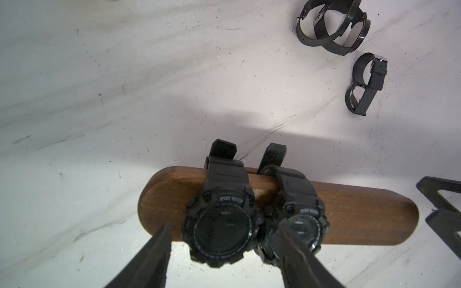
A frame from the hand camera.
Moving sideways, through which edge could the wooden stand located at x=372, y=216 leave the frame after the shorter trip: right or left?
right
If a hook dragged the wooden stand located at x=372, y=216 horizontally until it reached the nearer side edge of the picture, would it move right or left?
right
